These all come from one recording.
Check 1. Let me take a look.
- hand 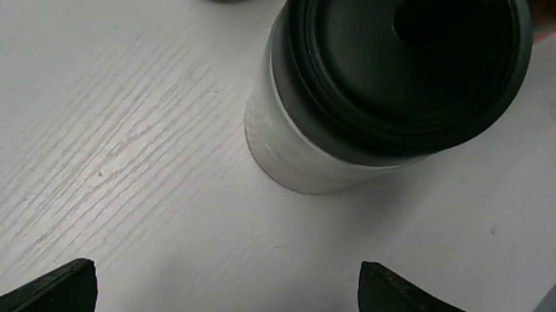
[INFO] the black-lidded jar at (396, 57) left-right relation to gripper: right
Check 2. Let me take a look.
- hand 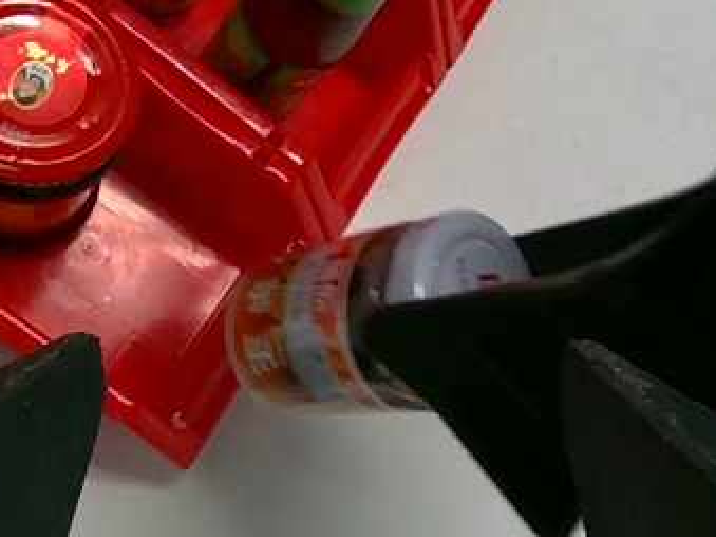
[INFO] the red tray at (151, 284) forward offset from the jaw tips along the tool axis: 144 mm
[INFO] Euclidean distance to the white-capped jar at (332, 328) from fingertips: 104 mm
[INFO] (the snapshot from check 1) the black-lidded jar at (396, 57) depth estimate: 111 mm
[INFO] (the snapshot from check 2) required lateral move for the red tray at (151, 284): left
